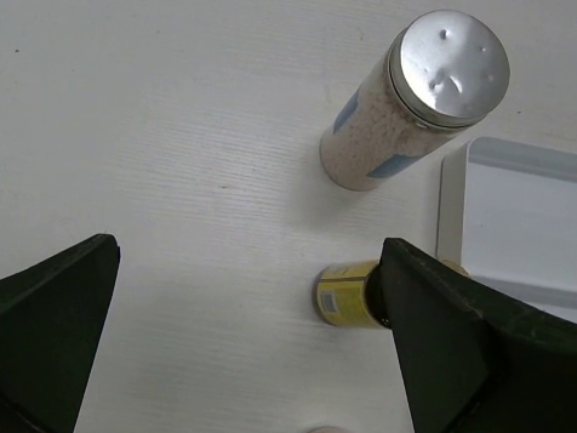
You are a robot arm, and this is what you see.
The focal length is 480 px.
Give me the depth of point (238, 51). (Unit: cm) No need to be exact. Answer: 37 centimeters
Which one is deeper in the image, point (346, 369) or point (407, 352)? Answer: Point (346, 369)
Can you tell how far point (473, 130) is from the camera? (Unit: cm) No need to be exact. Answer: 39 centimeters
Give me the depth of point (240, 245). (Unit: cm) No need to be exact. Answer: 34 centimeters
Can you tell me whether point (409, 277) or point (263, 98) is closer to the camera? Answer: Point (409, 277)
